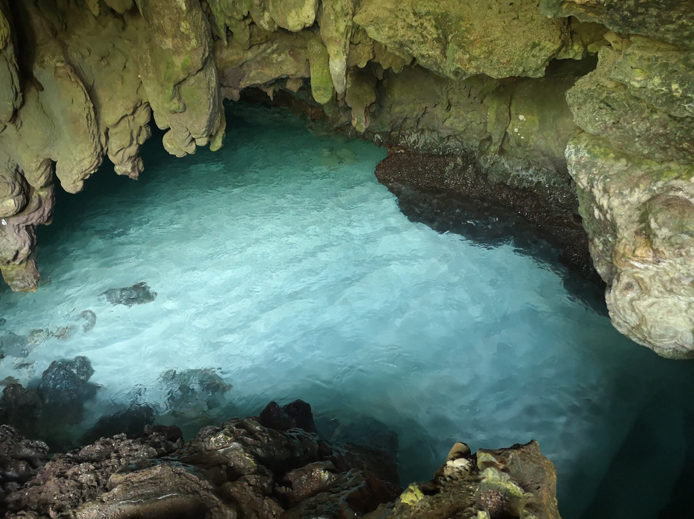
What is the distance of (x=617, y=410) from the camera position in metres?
5.49

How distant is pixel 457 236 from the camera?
7906 mm

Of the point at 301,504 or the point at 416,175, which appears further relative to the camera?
the point at 416,175

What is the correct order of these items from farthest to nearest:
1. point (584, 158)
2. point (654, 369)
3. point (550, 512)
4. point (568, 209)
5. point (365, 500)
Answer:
point (568, 209) → point (654, 369) → point (584, 158) → point (365, 500) → point (550, 512)

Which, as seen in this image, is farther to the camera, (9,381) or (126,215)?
(126,215)

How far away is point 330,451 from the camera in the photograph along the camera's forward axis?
4484mm

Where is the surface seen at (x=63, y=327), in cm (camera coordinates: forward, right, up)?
(670, -399, -96)

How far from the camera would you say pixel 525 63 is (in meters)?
5.20

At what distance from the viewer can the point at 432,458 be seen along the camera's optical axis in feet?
17.4

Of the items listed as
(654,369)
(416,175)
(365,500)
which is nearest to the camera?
(365,500)

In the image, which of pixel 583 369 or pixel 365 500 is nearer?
pixel 365 500

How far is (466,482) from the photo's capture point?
257cm

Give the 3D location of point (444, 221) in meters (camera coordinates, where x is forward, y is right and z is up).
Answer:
(8.16, 1.67, 0.64)

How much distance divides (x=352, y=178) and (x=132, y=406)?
5580 millimetres

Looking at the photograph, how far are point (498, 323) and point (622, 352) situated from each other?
153 centimetres

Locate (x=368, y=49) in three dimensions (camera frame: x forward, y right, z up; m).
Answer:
(6.91, 0.31, 3.04)

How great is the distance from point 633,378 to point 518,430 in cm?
159

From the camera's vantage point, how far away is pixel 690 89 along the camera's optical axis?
3191mm

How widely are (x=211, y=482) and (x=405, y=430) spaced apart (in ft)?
9.37

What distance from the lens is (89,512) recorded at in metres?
3.18

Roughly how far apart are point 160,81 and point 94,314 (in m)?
3.43

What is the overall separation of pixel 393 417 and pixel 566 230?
404 cm

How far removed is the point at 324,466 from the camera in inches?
145
